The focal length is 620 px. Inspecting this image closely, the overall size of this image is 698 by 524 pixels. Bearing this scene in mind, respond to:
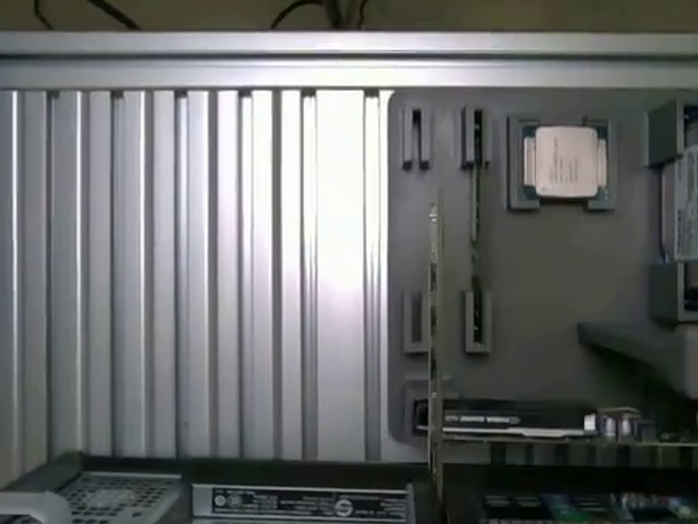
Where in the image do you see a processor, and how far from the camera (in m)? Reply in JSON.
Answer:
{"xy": [566, 164], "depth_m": 0.355}

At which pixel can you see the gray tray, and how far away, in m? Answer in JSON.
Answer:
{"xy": [547, 297], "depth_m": 0.367}

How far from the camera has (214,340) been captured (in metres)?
0.39

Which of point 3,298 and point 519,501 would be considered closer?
point 519,501

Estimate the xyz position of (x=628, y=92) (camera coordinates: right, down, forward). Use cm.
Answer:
(17.4, -10.5, 37.1)

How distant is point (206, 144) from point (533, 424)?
0.26 m

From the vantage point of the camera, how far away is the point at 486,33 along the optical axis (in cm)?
38.2

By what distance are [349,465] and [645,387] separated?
187 mm

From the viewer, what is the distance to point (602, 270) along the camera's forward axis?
36.5 centimetres

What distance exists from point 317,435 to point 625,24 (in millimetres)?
1193

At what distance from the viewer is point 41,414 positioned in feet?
1.28

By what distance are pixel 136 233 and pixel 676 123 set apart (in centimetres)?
32.6

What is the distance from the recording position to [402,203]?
14.73 inches

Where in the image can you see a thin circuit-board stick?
(433,336)

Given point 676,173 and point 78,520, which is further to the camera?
point 676,173

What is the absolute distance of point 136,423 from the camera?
388 millimetres

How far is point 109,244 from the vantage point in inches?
15.50

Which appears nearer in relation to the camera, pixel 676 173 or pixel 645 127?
pixel 676 173

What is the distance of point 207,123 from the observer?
0.39 m

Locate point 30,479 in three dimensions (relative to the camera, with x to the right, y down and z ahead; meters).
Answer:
(-0.170, 0.116, 0.334)
